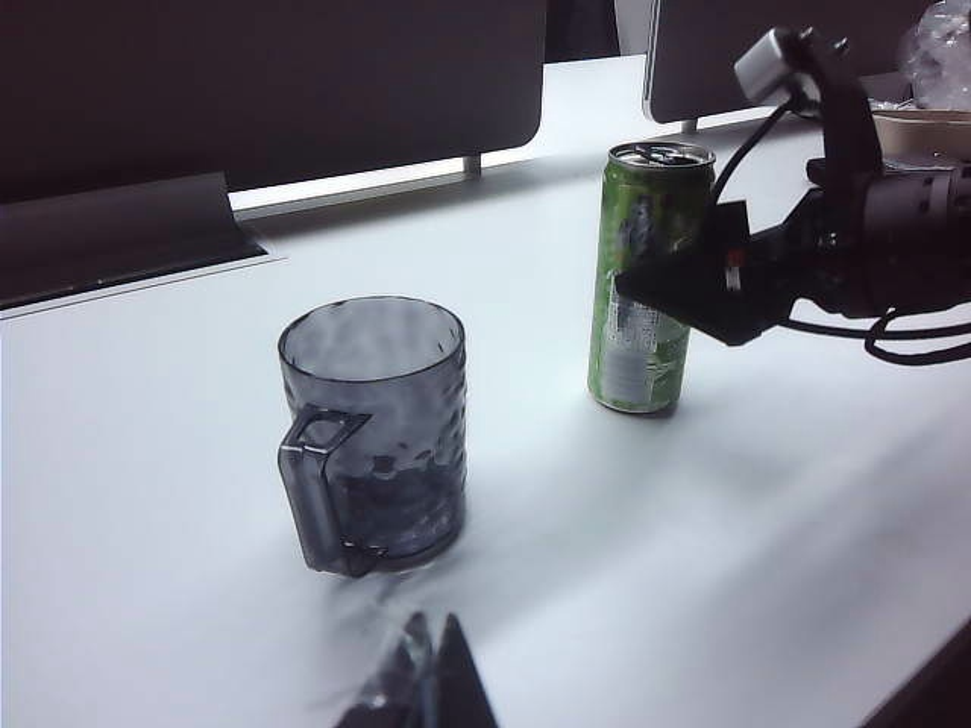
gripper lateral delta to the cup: left: 4 centimeters
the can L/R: right
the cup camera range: 26 centimeters
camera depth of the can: 38 centimeters
